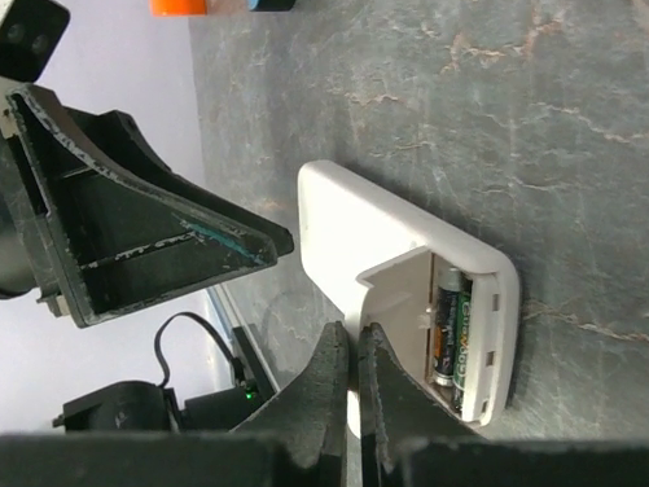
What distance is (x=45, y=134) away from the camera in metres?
0.24

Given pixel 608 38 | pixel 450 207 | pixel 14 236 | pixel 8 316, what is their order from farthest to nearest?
pixel 8 316
pixel 14 236
pixel 450 207
pixel 608 38

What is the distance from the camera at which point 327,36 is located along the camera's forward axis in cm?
23.9

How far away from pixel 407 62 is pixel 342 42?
5.3cm

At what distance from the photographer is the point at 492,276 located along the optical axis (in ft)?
0.47

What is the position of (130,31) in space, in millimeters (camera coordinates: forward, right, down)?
(593, -196, -215)

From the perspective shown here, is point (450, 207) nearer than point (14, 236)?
Yes

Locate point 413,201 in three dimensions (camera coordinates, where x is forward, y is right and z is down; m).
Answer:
(0.192, 0.031, -0.014)

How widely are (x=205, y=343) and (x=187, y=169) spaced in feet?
0.85

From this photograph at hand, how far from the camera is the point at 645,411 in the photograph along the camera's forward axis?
0.11 meters

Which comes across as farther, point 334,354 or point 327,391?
point 334,354

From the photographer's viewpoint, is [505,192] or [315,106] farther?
[315,106]

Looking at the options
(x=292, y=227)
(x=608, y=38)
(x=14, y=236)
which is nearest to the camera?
(x=608, y=38)

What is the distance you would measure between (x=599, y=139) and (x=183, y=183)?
0.721ft

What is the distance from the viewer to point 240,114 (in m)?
0.41

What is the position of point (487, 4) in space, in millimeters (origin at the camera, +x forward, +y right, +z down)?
(141, 41, -60)

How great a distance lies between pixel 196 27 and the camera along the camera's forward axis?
51.3 cm

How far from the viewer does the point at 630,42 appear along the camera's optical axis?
0.10 meters

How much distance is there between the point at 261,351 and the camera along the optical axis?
0.48m

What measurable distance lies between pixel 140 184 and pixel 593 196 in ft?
0.60

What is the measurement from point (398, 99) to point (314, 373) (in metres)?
0.12

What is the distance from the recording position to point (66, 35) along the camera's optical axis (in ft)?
1.89

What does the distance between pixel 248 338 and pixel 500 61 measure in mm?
425
